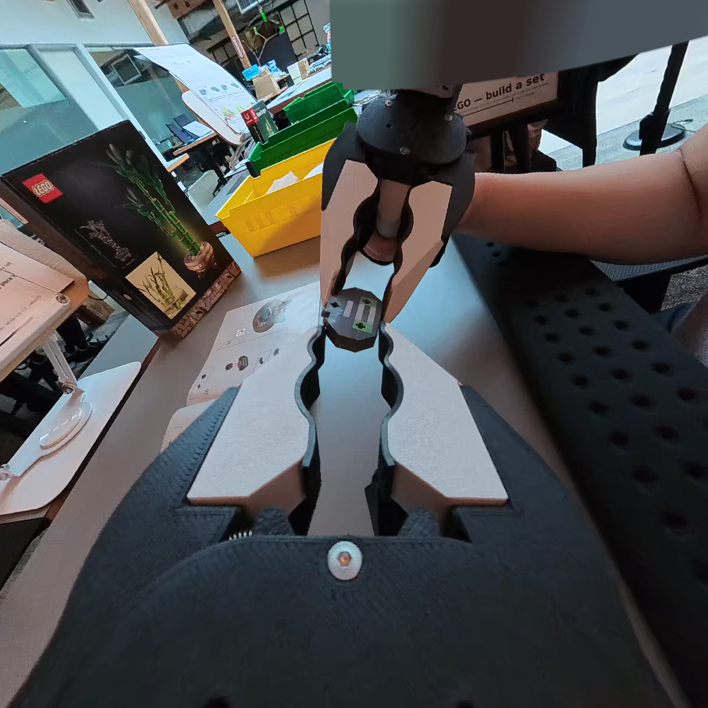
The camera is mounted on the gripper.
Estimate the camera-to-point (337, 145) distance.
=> about 192 mm
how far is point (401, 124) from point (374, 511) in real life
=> about 264 mm
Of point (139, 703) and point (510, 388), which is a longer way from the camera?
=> point (510, 388)
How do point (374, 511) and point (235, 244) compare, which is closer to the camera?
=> point (374, 511)
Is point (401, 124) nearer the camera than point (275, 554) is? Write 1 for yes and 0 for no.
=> 0
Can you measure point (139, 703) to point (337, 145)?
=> about 237 mm
